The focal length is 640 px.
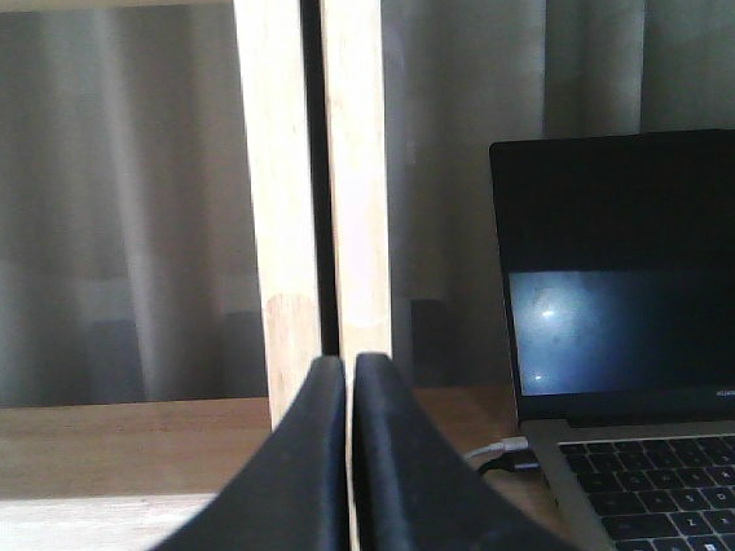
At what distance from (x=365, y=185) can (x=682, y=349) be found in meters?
0.37

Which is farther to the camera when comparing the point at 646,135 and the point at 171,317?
the point at 171,317

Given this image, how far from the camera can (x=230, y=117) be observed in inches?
21.53

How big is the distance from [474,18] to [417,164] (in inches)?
5.13

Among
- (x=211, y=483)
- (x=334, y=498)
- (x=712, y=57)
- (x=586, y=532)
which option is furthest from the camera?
(x=712, y=57)

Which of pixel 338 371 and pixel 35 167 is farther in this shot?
pixel 35 167

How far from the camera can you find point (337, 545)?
68 mm

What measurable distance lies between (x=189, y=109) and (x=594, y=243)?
1.148ft

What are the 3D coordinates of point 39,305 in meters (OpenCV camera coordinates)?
(-0.301, 0.028, 0.581)

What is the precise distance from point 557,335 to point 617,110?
0.21 m

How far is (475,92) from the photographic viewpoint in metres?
0.54

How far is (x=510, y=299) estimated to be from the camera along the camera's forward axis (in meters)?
0.48

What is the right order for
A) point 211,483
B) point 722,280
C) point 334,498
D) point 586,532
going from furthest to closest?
1. point 722,280
2. point 211,483
3. point 586,532
4. point 334,498

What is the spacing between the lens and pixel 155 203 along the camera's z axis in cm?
56.2

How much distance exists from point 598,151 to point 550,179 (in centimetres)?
4.5

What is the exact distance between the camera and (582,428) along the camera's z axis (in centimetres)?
46.2

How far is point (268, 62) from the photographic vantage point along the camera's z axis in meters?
0.18

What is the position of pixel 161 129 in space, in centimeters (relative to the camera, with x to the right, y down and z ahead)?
(-18.0, -12.7, 54.5)

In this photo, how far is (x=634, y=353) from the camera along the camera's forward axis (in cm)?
47.3

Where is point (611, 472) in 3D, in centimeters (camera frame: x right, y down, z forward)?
(15.2, 12.3, 41.4)

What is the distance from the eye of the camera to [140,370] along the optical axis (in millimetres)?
598

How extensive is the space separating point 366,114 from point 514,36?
394mm
